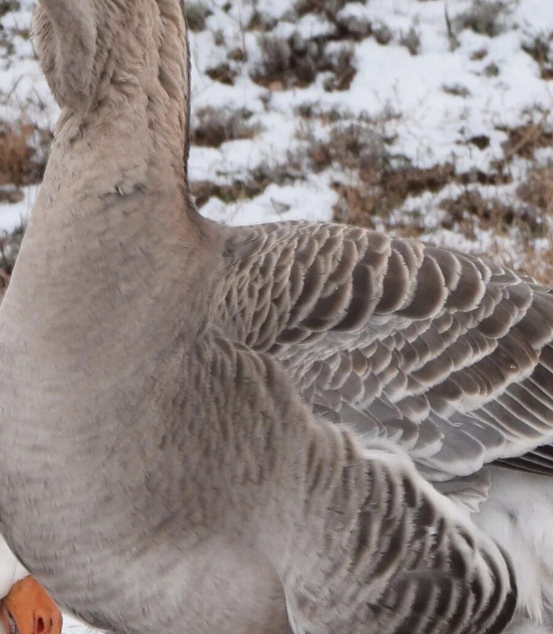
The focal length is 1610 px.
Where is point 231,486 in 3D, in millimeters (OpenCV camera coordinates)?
(-95, 358, 3419)

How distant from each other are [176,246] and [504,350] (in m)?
0.78

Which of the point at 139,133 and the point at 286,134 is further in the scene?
the point at 286,134

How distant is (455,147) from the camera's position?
11485 millimetres

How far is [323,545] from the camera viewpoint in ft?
11.0

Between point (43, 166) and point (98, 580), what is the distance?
338 inches

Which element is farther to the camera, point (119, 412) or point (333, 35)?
point (333, 35)

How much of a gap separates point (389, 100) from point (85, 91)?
8.36m

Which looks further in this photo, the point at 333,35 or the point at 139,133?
the point at 333,35

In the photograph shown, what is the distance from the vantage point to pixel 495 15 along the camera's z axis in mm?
12592

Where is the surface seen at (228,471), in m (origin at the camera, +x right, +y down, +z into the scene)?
(-0.10, 0.33, 3.42)

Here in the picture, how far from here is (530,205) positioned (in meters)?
10.9

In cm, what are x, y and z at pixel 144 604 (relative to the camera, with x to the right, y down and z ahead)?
(-29, 63, 355)

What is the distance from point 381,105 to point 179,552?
8.71 meters

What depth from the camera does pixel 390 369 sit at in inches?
137

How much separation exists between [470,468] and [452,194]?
305 inches

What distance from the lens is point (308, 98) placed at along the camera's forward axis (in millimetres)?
12110

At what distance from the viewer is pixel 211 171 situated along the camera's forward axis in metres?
11.3

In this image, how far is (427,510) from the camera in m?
3.38

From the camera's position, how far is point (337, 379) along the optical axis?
3.44 meters

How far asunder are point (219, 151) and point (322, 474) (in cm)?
837
